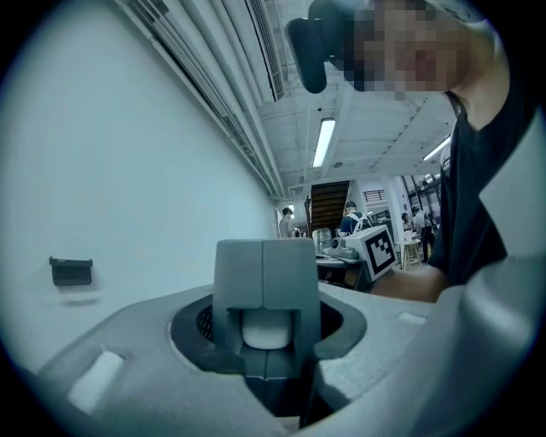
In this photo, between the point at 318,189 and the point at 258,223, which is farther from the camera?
the point at 318,189

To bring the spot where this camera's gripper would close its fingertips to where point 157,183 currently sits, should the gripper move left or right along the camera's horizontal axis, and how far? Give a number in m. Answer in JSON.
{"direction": "left", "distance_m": 0.696}

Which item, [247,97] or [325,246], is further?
[325,246]

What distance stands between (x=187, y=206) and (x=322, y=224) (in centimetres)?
473.8

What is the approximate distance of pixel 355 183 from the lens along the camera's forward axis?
3.364 metres

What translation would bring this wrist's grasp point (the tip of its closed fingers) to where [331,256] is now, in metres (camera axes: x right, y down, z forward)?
(0.108, 0.023, 0.109)

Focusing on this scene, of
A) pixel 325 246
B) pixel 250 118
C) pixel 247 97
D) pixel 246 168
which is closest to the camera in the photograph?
pixel 247 97

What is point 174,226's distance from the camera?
74.0cm

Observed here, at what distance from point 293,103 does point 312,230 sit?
4214 millimetres

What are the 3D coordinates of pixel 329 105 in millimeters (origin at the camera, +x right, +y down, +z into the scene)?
(870, -1579, 1409)

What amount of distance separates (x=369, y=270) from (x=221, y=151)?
1.748 metres

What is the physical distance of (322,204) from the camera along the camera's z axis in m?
4.312

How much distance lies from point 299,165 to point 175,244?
114.78 inches

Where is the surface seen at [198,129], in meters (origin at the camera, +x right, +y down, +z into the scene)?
(-0.697, -0.853, 1.041)

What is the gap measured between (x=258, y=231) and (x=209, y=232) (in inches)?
54.69

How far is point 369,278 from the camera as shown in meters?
0.144

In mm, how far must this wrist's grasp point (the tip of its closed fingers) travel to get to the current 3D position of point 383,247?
171

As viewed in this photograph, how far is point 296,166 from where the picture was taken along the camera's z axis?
2946mm

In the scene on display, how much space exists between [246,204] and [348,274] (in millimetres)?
1961

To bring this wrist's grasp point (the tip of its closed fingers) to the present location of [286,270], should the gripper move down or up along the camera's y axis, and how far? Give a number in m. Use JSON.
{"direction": "up", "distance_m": 0.023}

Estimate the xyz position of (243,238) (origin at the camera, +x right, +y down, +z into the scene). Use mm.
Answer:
(-356, 324, 1772)

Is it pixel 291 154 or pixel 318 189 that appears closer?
pixel 291 154

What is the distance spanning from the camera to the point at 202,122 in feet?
3.622

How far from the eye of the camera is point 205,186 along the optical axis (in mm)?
1121

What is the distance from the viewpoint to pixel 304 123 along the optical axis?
1752 mm

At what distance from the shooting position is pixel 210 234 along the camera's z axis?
3.597 ft

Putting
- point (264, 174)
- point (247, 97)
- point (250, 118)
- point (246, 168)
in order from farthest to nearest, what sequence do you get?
point (264, 174)
point (246, 168)
point (250, 118)
point (247, 97)
